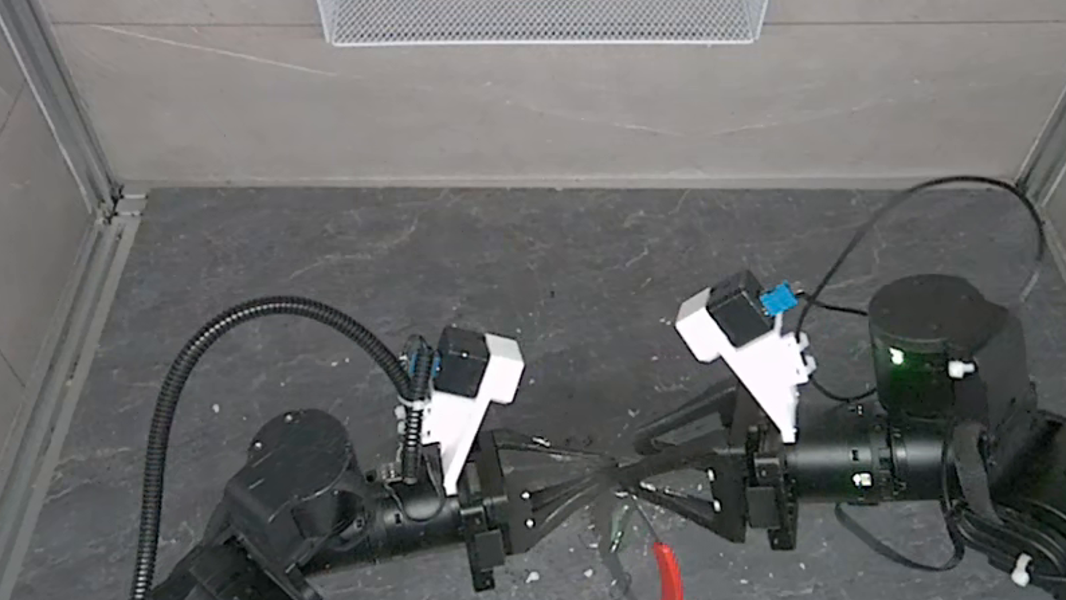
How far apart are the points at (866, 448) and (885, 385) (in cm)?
4.3
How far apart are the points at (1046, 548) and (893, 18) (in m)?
0.759
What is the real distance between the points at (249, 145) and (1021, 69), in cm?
92.1
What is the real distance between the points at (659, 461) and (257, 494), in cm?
22.6
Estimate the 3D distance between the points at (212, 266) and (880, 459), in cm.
84.1
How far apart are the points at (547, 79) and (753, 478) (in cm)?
70.0
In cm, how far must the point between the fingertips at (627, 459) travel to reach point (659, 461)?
4.3
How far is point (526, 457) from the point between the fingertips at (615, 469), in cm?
6.3
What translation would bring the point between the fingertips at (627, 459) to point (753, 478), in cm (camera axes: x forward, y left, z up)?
-7.9, -6.0, 0.5
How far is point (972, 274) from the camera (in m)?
1.149
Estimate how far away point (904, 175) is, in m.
1.249
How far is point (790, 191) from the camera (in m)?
1.227
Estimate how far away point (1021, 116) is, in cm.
119.2
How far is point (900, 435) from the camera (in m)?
0.529
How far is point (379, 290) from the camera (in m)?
1.129
